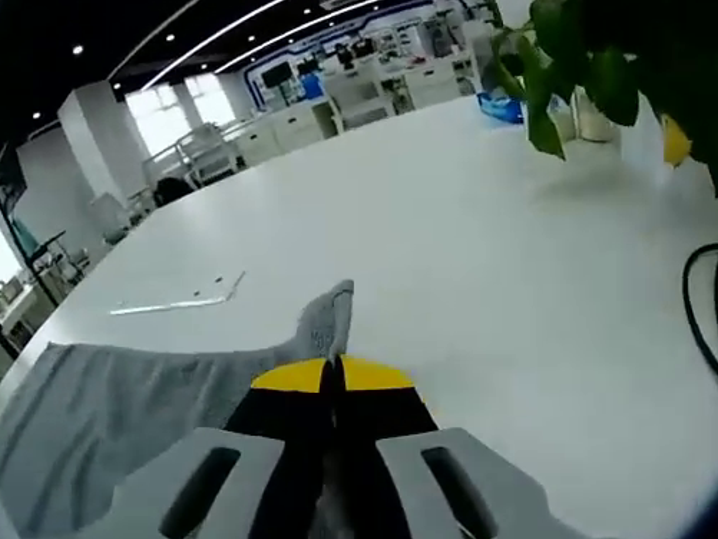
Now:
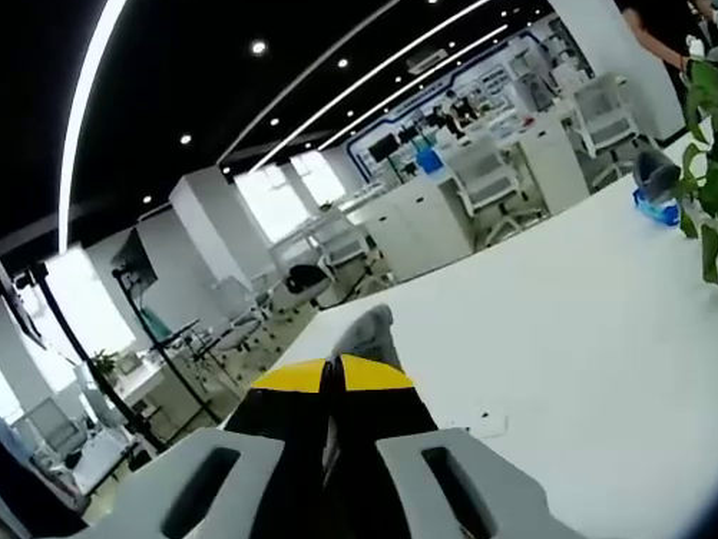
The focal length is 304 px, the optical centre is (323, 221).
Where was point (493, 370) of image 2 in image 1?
[249, 239]
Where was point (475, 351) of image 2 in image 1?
[244, 224]
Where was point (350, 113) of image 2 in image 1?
[251, 39]
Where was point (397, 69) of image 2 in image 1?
[308, 1]
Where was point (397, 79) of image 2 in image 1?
[306, 11]
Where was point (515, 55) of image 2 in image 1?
[437, 12]
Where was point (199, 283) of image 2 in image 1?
[78, 201]
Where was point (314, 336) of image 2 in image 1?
[141, 228]
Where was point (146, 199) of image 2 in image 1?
[36, 115]
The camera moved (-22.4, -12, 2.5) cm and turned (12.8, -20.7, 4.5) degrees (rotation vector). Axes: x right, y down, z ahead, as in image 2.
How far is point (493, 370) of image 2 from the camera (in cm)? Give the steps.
In image 1: (249, 239)
Lens distortion: too large to triangulate
Depth by eye ≈ 39.8 cm
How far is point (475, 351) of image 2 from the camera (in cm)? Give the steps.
In image 1: (244, 224)
Lens distortion: too large to triangulate
Depth by eye ≈ 47.2 cm
